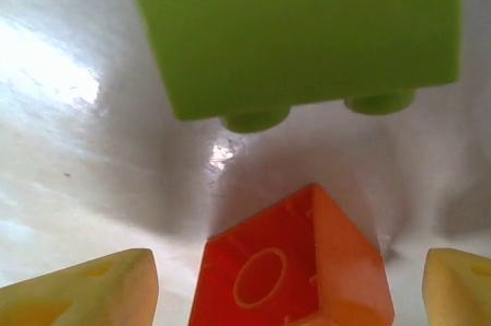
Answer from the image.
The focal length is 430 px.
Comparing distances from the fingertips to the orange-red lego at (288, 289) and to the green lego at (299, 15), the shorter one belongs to the orange-red lego.
